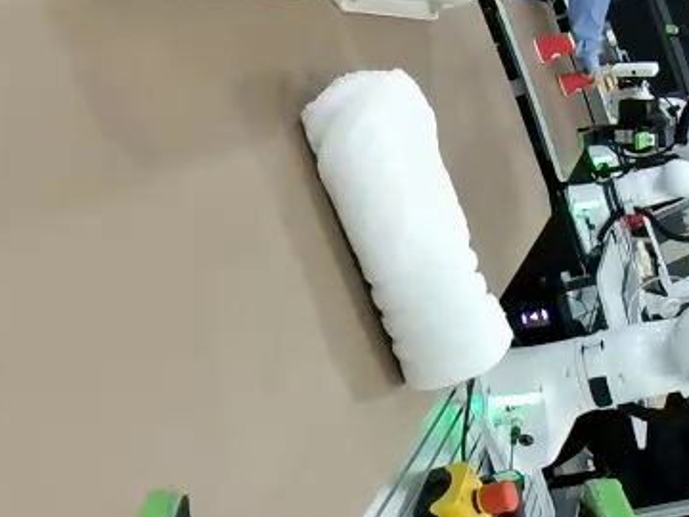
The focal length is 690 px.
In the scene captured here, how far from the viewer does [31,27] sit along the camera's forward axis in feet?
0.882

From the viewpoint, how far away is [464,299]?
1.435 ft

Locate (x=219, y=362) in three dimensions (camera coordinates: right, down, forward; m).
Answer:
(-0.059, 0.048, 0.320)

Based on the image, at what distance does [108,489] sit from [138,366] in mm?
54

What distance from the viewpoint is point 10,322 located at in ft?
0.751

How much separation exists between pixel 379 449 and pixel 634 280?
2302 mm

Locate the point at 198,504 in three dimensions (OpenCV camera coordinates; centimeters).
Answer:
(-6.4, 10.5, 28.1)

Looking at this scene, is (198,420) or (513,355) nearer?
(198,420)

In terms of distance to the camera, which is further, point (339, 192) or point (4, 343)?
point (339, 192)

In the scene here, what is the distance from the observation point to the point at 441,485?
754mm

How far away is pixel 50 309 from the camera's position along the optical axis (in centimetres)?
24.7

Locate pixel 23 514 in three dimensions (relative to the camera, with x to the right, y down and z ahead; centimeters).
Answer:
(-11.1, 8.5, 21.0)

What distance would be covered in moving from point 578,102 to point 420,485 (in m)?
2.042

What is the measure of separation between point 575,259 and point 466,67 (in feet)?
3.882

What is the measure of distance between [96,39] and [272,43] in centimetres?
16.1

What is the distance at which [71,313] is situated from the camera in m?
0.254

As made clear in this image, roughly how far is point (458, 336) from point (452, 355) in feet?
0.042

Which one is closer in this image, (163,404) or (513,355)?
(163,404)

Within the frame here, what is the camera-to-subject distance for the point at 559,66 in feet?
7.525

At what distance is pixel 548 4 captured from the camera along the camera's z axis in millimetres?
2495

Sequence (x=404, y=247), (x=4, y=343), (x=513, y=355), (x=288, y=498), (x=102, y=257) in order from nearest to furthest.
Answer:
(x=4, y=343)
(x=102, y=257)
(x=288, y=498)
(x=404, y=247)
(x=513, y=355)

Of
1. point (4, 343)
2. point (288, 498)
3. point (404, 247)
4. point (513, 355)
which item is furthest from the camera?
point (513, 355)

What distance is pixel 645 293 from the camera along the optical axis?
2691 mm
